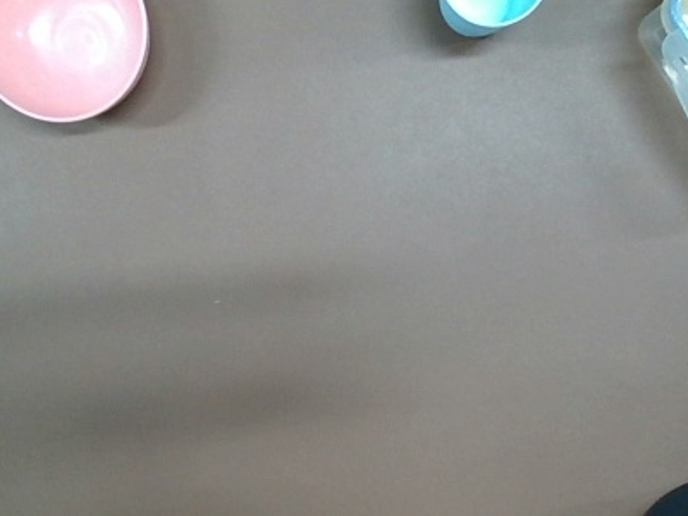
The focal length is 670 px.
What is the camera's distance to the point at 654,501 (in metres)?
0.573

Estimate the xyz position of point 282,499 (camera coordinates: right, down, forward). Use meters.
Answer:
(-0.055, 0.218, 0.584)

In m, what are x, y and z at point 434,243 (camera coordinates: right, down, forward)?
(0.075, -0.011, 0.555)

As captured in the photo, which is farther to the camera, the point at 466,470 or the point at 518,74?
the point at 466,470

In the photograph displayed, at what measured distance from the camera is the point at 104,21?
0.533 meters

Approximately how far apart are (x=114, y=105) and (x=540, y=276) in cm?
37.5

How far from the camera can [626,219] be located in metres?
0.547

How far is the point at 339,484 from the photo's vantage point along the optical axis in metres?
0.581

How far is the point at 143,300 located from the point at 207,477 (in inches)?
6.61

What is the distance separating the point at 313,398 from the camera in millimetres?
573

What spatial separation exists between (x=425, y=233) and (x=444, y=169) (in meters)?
0.053

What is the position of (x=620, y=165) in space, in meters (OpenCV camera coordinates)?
(0.224, -0.074, 0.543)

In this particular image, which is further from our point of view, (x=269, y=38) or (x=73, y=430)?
(x=73, y=430)

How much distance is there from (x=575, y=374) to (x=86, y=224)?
43.3 centimetres

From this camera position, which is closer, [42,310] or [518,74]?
[518,74]

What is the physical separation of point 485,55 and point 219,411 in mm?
370

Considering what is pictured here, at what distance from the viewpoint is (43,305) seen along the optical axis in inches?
22.54

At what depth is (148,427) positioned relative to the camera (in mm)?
581

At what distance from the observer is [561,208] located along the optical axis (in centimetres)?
54.8

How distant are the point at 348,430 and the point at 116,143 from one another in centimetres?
30.9

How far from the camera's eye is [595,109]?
53.9 cm
